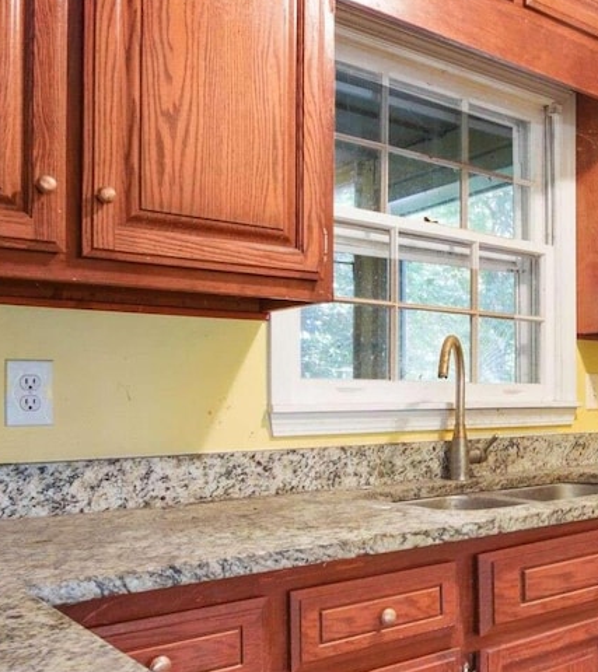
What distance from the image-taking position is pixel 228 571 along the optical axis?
1056mm

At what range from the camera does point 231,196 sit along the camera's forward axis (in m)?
1.37

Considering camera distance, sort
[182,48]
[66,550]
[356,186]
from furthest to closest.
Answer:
[356,186], [182,48], [66,550]

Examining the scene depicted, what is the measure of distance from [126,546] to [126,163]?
0.64 metres

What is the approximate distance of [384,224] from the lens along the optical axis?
6.86 feet

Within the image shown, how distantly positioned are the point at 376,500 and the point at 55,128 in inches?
42.1

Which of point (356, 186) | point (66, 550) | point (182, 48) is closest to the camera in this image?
point (66, 550)

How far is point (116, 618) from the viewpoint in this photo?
0.99 metres

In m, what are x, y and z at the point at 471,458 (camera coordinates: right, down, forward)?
(0.48, 0.35, 2.04)

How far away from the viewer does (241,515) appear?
55.2 inches

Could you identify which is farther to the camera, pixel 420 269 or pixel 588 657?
pixel 420 269

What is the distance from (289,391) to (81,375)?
0.52 meters

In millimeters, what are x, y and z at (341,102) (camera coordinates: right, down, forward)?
(114, -642, 2080)

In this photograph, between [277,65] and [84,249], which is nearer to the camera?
[84,249]

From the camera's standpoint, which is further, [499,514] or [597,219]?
[597,219]

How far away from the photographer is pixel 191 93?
1330 millimetres

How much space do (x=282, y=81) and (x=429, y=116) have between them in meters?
0.94

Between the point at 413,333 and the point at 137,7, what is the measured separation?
47.2 inches

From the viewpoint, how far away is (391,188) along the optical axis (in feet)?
7.05

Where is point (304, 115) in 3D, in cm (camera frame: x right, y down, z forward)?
(1, -43, 146)

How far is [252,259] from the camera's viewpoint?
1383mm

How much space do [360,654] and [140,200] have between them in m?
0.87

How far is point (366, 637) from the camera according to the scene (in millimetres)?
1224
